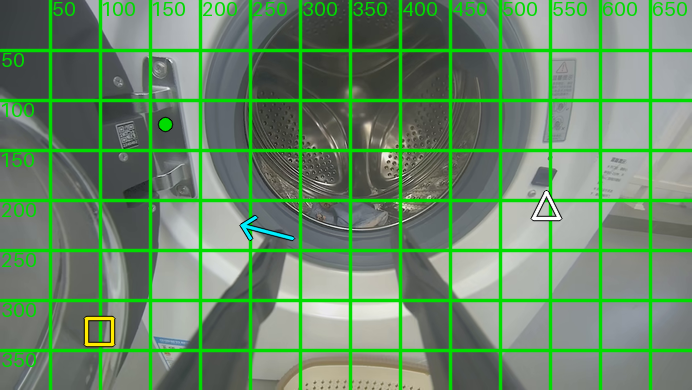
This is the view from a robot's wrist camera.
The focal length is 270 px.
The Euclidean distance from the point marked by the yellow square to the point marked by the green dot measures 18.0 cm.
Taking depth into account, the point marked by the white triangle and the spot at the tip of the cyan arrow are 36.7 cm apart.
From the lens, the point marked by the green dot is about 25.1 cm away.
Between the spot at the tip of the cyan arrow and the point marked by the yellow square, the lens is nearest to the point marked by the yellow square.
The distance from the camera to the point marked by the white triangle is 31.1 cm.
